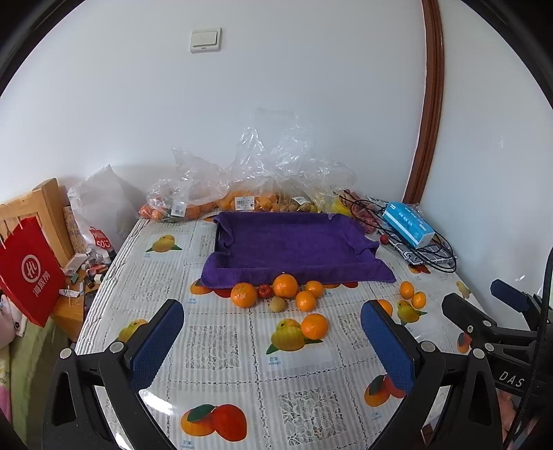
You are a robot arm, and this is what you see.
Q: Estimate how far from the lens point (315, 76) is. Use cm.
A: about 49.2 centimetres
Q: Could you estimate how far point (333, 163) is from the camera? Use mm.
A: about 416 millimetres
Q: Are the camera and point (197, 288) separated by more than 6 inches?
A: yes
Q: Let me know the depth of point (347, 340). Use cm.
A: about 29.4 centimetres
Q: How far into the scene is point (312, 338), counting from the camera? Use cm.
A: about 28.9 centimetres
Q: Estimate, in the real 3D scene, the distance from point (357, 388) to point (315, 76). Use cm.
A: about 75.1 centimetres
